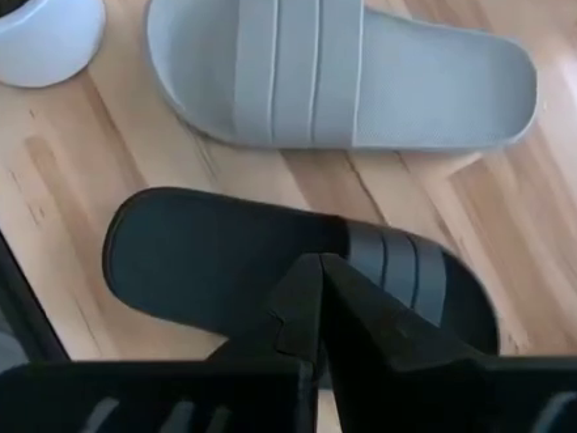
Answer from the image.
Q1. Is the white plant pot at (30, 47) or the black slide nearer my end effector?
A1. That would be the black slide.

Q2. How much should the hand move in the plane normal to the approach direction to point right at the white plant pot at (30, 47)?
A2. Shift 14.7 cm to the left and 5.2 cm up.

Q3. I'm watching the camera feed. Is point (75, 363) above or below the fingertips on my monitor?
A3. Point (75, 363) appears below the fingertips in the image.

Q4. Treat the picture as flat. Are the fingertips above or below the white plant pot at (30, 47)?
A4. In the picture, the fingertips are below the white plant pot at (30, 47).

